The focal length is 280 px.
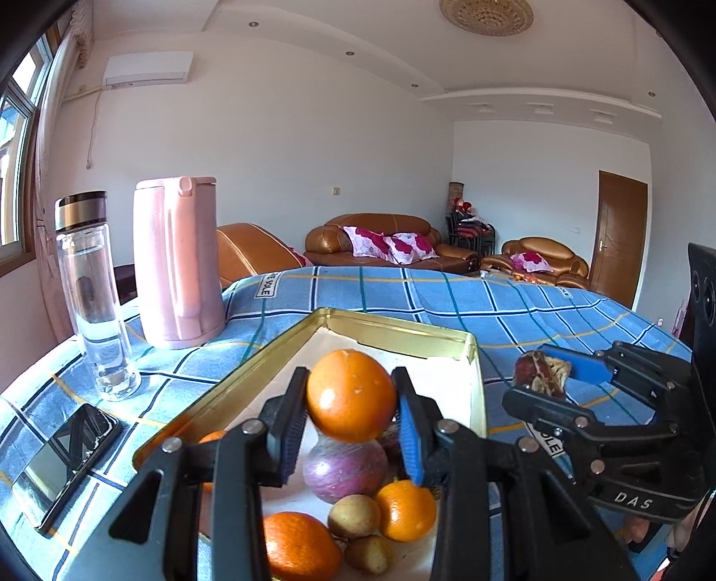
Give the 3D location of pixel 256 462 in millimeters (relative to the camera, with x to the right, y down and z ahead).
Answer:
(-27, 46, 67)

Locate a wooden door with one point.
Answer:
(620, 237)

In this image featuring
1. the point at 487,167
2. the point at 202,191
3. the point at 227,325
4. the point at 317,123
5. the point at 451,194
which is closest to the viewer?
the point at 202,191

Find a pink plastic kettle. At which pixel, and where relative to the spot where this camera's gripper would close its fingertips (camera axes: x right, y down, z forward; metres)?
(177, 264), offset (-0.182, -0.079, 0.116)

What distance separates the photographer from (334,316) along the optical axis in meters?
0.345

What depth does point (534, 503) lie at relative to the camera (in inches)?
1.64

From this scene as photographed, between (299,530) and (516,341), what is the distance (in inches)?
15.81

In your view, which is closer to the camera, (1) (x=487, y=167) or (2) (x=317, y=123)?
(2) (x=317, y=123)

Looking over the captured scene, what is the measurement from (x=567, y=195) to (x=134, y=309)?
468.4 cm

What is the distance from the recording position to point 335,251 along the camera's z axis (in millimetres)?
2558

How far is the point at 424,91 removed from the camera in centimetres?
295.2

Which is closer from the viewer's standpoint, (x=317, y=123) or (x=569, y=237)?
(x=317, y=123)

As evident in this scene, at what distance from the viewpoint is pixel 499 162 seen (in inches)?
137.40

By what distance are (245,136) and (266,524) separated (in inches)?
104.88

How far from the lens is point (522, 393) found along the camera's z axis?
115mm

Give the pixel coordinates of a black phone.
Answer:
[67,461]

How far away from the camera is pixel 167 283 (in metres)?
0.284

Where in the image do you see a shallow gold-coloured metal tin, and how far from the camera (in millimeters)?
(403, 333), 322 millimeters

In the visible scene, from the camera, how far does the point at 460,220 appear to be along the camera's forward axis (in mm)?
3794

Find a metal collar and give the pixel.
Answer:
[83,216]

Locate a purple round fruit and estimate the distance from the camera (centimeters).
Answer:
(345, 469), 13.0 centimeters

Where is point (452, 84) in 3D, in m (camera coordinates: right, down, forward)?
(1.394, -3.013, 2.609)

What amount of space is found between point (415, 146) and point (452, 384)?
13.261ft
